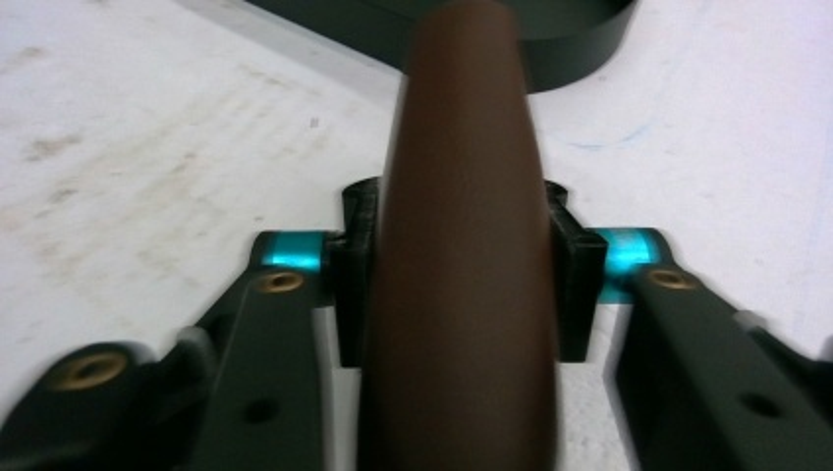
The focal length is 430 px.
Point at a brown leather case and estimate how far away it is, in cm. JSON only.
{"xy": [458, 383], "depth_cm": 6.9}
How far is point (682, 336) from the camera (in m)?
0.063
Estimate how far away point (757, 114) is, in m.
0.195
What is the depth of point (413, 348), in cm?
7.3
